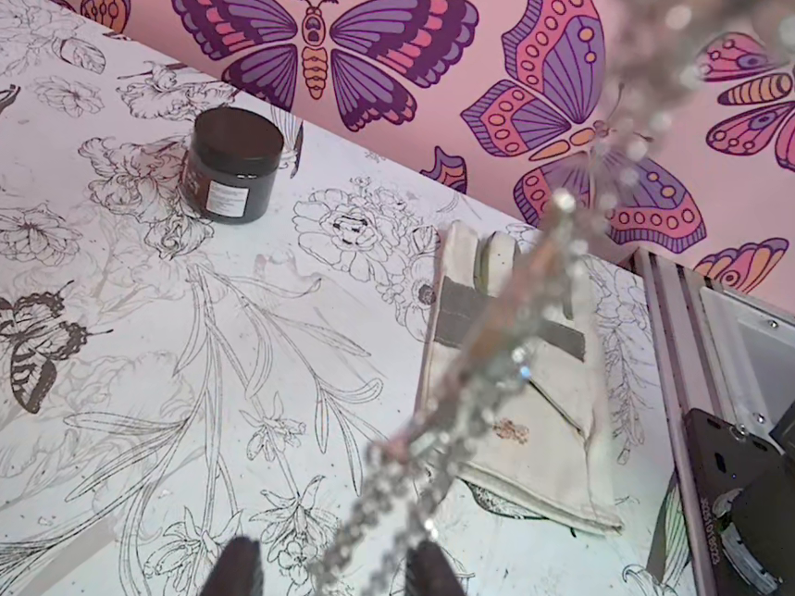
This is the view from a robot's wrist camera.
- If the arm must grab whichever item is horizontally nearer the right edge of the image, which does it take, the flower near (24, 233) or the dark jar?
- the dark jar
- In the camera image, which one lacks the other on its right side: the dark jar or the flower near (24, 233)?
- the dark jar
